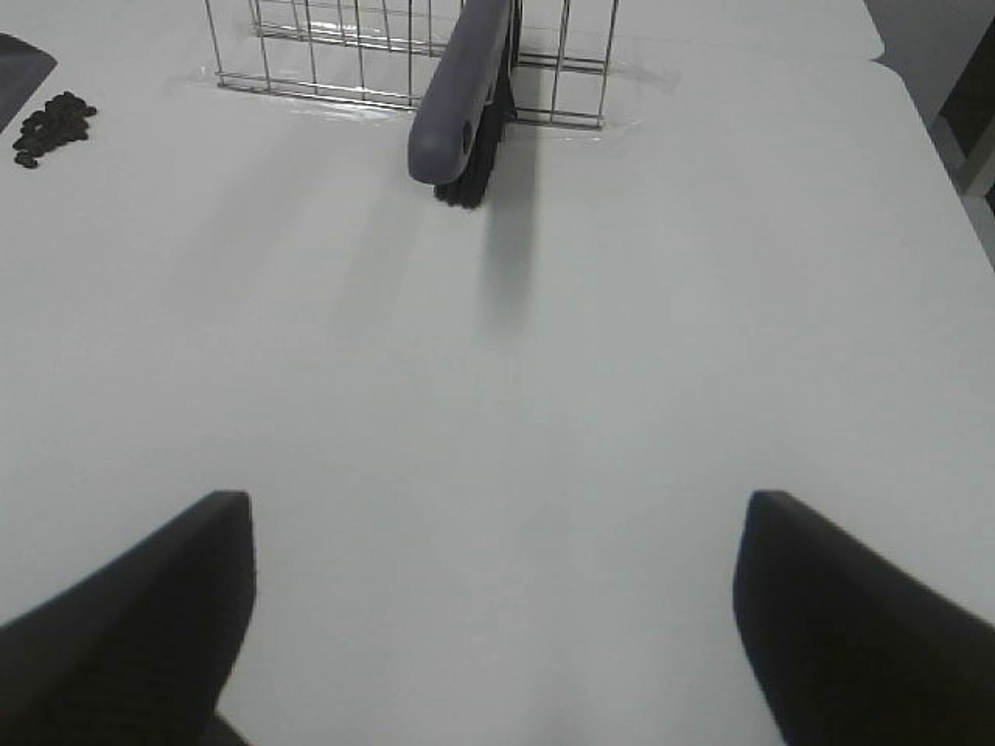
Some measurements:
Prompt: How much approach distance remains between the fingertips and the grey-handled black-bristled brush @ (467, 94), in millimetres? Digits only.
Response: 295

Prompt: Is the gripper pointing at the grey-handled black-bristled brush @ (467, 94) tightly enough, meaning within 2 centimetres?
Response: no

